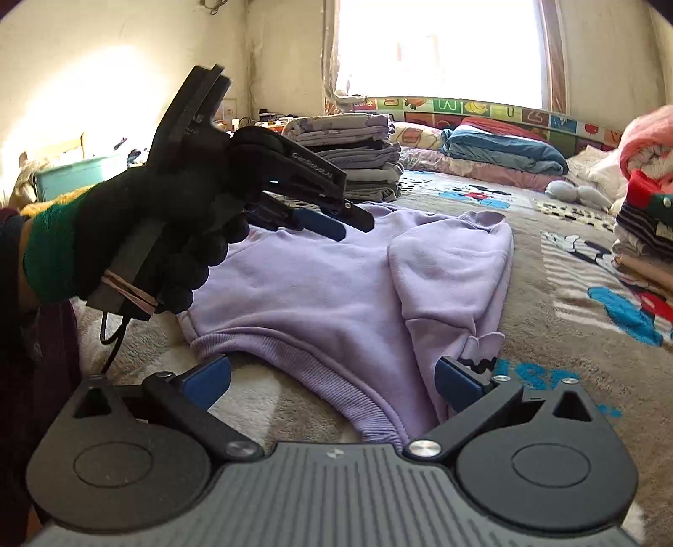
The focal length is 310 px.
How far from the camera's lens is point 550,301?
0.253 metres

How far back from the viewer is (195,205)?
0.182 metres

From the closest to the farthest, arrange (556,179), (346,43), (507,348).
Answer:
(507,348), (556,179), (346,43)

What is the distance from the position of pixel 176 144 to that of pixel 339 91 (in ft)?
6.084

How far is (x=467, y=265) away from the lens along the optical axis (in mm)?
264

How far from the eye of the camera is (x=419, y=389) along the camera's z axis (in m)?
0.166

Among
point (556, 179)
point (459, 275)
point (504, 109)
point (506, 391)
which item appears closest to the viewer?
point (506, 391)

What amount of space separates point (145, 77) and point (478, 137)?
194.4 cm

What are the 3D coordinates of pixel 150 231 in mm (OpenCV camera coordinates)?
(-113, -33, 169)

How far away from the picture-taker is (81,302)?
27.6 centimetres

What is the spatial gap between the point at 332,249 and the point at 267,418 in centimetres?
22.8

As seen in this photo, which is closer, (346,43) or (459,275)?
(459,275)

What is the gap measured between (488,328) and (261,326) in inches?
6.14

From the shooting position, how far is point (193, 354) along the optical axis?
0.679ft

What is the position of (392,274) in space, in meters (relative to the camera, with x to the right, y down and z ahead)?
(0.050, -0.008, 0.263)

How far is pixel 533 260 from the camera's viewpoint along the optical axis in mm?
349

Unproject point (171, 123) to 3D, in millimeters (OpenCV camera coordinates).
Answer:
(-107, -106, 169)

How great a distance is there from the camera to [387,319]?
0.222m

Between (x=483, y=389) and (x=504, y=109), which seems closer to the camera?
(x=483, y=389)

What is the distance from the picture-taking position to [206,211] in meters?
0.190

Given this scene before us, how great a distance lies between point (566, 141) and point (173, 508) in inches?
75.94

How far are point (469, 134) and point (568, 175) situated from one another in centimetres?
47.5

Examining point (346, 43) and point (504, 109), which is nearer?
point (504, 109)
